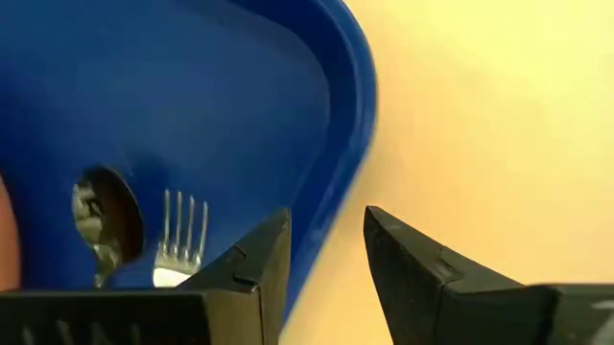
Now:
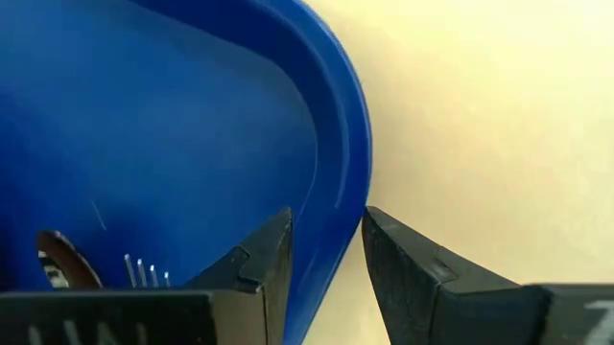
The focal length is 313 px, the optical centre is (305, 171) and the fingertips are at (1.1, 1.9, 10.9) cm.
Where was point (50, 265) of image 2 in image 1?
[95, 204]
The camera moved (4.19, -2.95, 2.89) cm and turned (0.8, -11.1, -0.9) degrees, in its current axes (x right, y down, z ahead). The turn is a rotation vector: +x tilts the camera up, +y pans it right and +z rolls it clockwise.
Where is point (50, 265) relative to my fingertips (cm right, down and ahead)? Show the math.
Same point in image 1: (95, 204)
Lens distortion: small
Without the rotation = (95, 204) rotated by (-0.8, 11.1, 0.9) degrees = (173, 202)
Shift in x = 173 - 50 = 123 px
Pixels from centre = 173 - 305 = -132 px
Depth = (focal length × move right - pixels from centre × move ahead) / shift = (313 × 4.19 - (-132) × 2.89) / 123 = (1311.47 - (-381.48)) / 123 = 1692.95 / 123 = 13.8 cm
Right of the camera ≈ -11.5 cm
Down from the camera ≈ 4.2 cm
Offset = (right, down, depth) - fingertips = (-11.5, 4.2, 13.8) - (1.1, 1.9, 10.9) = (-12.6, 2.3, 2.9) cm
Would closing now pinch that exact spot? no
